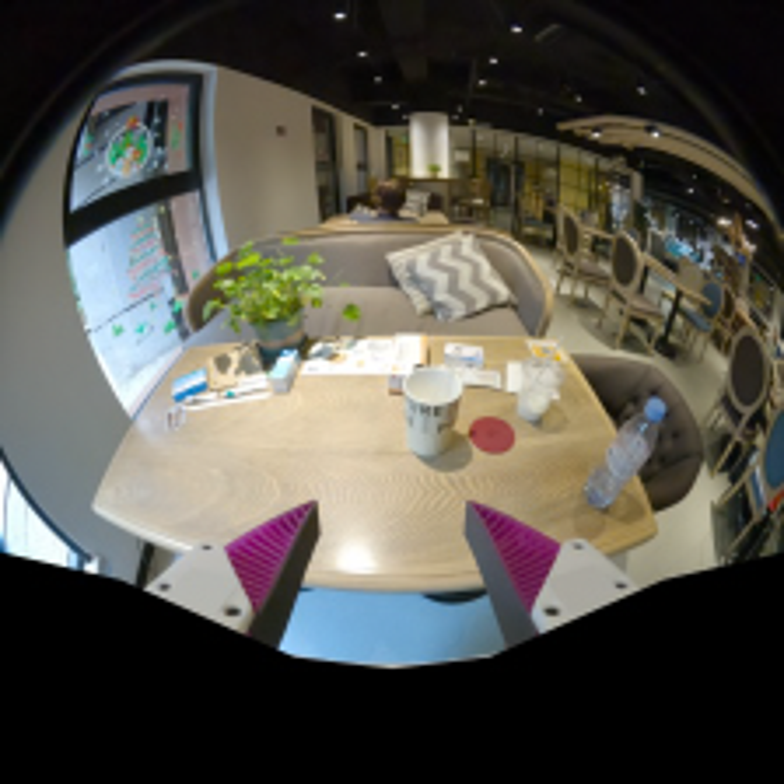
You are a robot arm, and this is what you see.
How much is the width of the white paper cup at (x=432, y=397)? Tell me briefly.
I'd estimate 73mm.

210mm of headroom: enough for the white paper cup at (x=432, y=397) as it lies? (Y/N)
Y

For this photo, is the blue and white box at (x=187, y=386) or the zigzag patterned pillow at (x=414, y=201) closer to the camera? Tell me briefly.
The blue and white box is the nearer one.

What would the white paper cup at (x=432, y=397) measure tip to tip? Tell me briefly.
Best guess, 146mm.

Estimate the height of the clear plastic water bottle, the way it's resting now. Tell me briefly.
It's 204mm tall.

